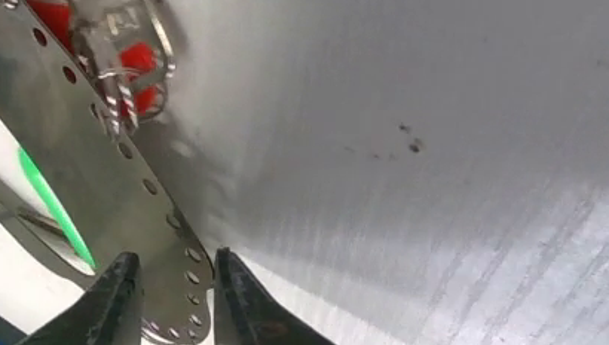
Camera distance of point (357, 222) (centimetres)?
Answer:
12.9 cm
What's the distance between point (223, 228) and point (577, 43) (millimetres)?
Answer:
89 mm
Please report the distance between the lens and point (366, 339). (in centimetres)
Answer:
15.4 cm
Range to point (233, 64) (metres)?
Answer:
0.118 m
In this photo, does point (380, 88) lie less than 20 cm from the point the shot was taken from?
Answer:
yes
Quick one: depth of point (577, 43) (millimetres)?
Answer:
88 mm
